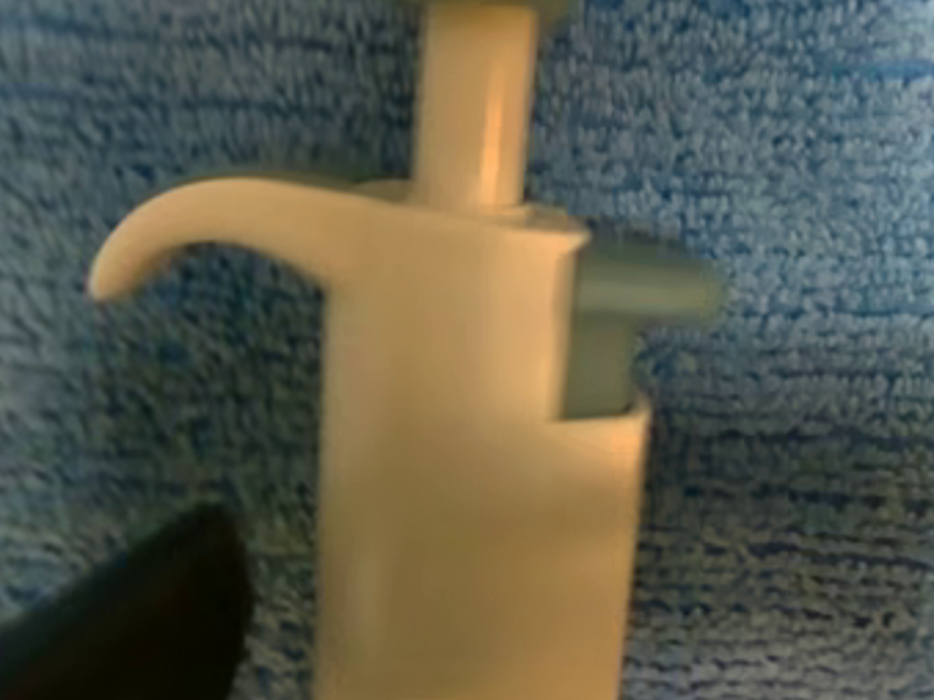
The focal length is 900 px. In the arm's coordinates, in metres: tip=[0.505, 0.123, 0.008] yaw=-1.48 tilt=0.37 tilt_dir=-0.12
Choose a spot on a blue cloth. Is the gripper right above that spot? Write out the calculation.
Blue cloth: pixel (916, 144)
Spot straight below the gripper: (595, 559)
Offset right in the picture ≈ 0.035 m
Offset up in the picture ≈ 0.045 m
Picture right, in the arm's axes = (cos(yaw), sin(yaw)) = (cos(-1.48), sin(-1.48)) = (0.091, -0.996)
Picture up, in the arm's axes = (-sin(yaw), cos(yaw)) = (0.996, 0.091)
Move = offset right * picture right + offset up * picture up = 0.035 * (0.091, -0.996) + 0.045 * (0.996, 0.091) = (0.048, -0.031) m
New position = tip + move = (0.505, 0.123) + (0.048, -0.031) = (0.553, 0.092) m
Length of the move = sqrt(0.048^2 + (-0.031)^2) = 0.057 m
Lined up (within 0.02 m)? 0.057 >= 0.02, so no
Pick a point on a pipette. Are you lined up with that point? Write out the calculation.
Pipette: pixel (475, 450)
Spot straight below the gripper: (595, 559)
Offset right in the picture ≈ -0.011 m
Offset up in the picture ≈ 0.017 m
Picture right, in the arm's axes = (cos(yaw), sin(yaw)) = (cos(-1.48), sin(-1.48)) = (0.091, -0.996)
Picture up, in the arm's axes = (-sin(yaw), cos(yaw)) = (0.996, 0.091)
Move = offset right * picture right + offset up * picture up = -0.011 * (0.091, -0.996) + 0.017 * (0.996, 0.091) = (0.016, 0.013) m
New position = tip + move = (0.505, 0.123) + (0.016, 0.013) = (0.521, 0.136) m
Length of the move = sqrt(0.016^2 + 0.013^2) = 0.021 m
Lined up (within 0.02 m)? 0.021 >= 0.02, so no
